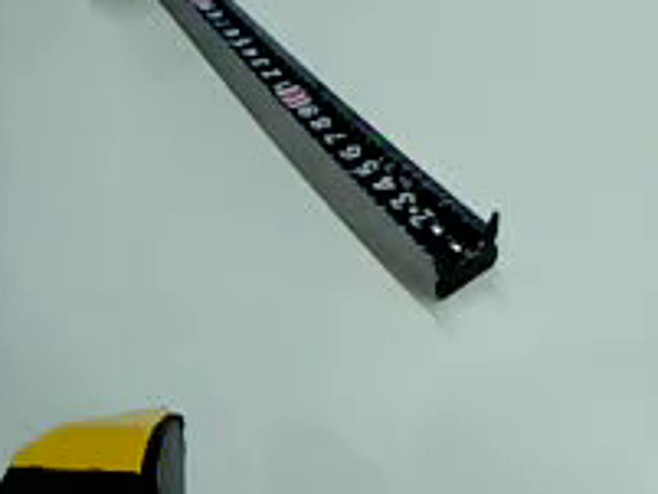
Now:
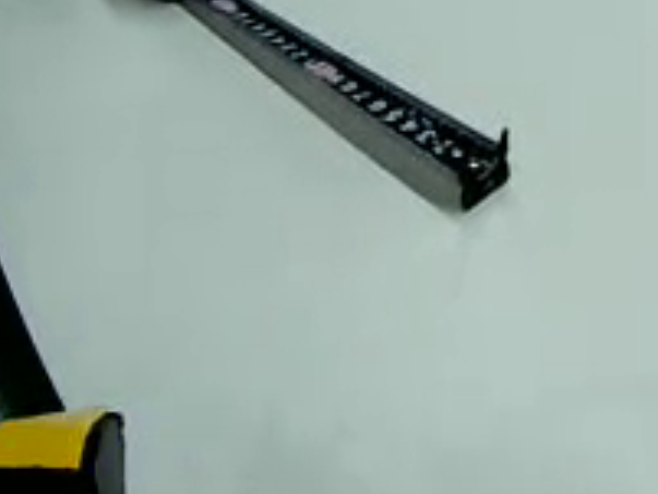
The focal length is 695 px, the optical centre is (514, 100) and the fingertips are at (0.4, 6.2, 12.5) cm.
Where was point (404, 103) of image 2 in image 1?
[381, 152]
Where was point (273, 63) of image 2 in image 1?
[242, 80]
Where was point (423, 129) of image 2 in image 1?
[400, 191]
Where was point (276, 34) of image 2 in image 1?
[249, 43]
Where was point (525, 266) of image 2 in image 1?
[506, 327]
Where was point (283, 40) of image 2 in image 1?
[255, 53]
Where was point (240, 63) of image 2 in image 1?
[210, 74]
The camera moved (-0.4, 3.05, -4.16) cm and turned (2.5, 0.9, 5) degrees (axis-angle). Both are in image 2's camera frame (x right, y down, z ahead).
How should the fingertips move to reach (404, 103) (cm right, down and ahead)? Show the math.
Match in image 1: (381, 152)
Lens distortion: small
Corrected for the turn = (381, 152) rotated by (-2.5, -0.9, -5) degrees = (375, 195)
Disparity in y = 195 − 103 = 92 px
Pixels from centre = 195 − 100 = 95 px
Depth = (focal length × move down − pixels from centre × move ahead) / disparity = (695 × 3.05 − 95 × (-4.16)) / 92 = (2119.75 − (-395.2)) / 92 = 2514.95 / 92 = 27.3 cm
Right of the camera = (x − centre x) × depth / focal length = (404 − 514) × 27.3 / 695 = -4.3 cm
Down from the camera = (y − centre y) × depth / focal length = (103 − 100) × 27.3 / 695 = 0.1 cm
Offset = (right, down, depth) − fingertips = (-4.3, 0.1, 27.3) − (0.4, 6.2, 12.5) = (-4.7, -6.1, 14.8) cm
Would closing now pinch that exact spot? no
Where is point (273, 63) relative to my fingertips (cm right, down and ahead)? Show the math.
Match in image 1: (242, 80)
Lens distortion: noticeable, but triangulation still works here
Corrected for the turn = (242, 80) rotated by (-2.5, -0.9, -5) degrees = (230, 135)
Disparity in y = 135 − 63 = 72 px
Pixels from centre = 135 − 100 = 35 px
Depth = (focal length × move down − pixels from centre × move ahead) / disparity = (695 × 3.05 − 35 × (-4.16)) / 72 = (2119.75 − (-145.6)) / 72 = 2265.35 / 72 = 31.5 cm
Right of the camera ≈ -11.4 cm
Down from the camera ≈ -1.7 cm
Offset = (right, down, depth) − fingertips = (-11.4, -1.7, 31.5) − (0.4, 6.2, 12.5) = (-11.8, -7.9, 19.0) cm
Would closing now pinch that exact spot? no
